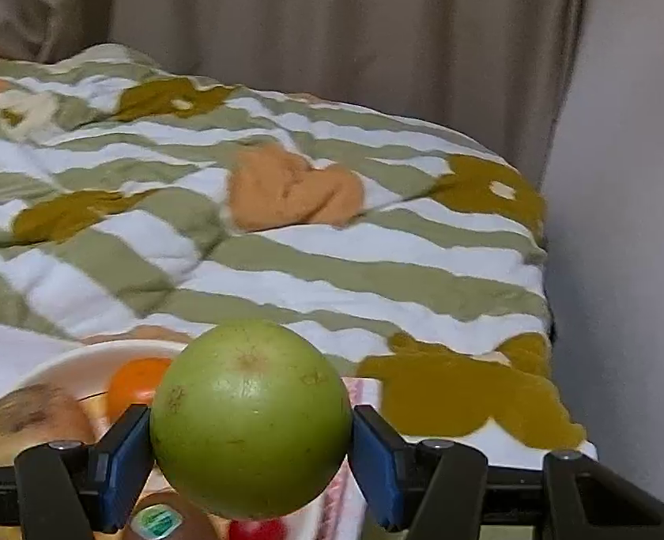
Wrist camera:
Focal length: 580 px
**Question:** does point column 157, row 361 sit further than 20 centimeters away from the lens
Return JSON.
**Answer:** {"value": true}

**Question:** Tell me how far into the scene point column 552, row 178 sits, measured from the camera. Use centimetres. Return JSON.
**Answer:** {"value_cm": 124.1}

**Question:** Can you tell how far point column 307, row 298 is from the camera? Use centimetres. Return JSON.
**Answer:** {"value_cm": 76.3}

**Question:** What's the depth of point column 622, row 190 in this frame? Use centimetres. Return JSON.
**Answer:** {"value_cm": 91.0}

